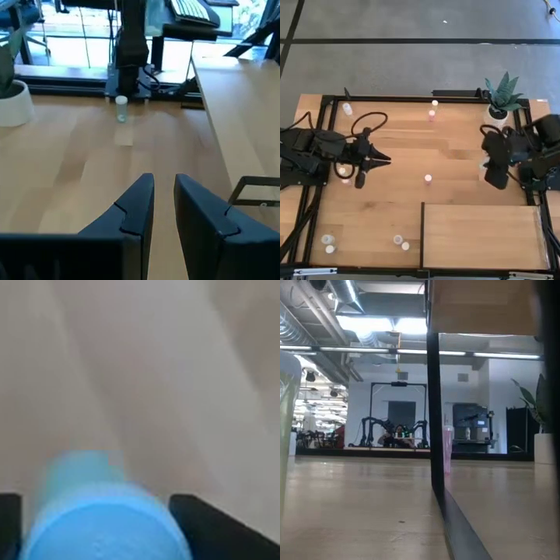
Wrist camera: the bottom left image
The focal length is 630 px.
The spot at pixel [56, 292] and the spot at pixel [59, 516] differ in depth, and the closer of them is the spot at pixel [59, 516].
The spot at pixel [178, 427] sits 408 millimetres from the camera.
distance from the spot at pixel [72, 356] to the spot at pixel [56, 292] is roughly 44 millimetres
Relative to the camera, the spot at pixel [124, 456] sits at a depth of 405 millimetres.
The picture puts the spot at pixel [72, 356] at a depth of 405 millimetres.
